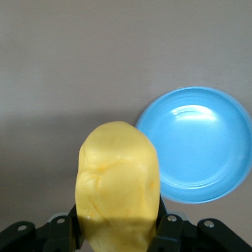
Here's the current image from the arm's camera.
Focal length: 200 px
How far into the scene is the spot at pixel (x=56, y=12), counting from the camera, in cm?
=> It's 36.1 cm away.
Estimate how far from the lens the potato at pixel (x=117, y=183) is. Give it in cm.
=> I'd estimate 11.0 cm.
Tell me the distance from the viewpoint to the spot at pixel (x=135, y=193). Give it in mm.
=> Approximately 110 mm.
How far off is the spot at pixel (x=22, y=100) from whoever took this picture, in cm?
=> Approximately 38.8 cm.
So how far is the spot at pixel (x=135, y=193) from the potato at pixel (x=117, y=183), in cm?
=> ~1.1 cm
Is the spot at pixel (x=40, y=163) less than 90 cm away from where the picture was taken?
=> yep
